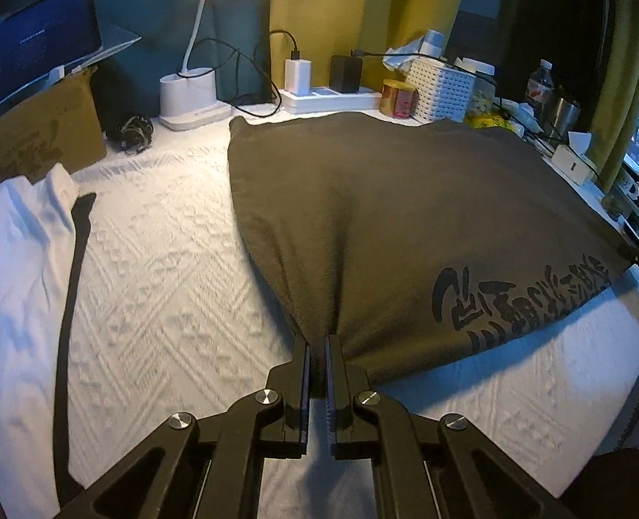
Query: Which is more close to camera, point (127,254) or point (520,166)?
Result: point (127,254)
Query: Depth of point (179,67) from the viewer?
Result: 31.4 cm
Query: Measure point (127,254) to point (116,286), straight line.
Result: 3.1 cm
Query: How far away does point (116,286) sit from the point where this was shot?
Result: 15.5 cm
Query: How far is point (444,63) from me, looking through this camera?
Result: 34.6 cm
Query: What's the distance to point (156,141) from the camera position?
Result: 29.9 cm
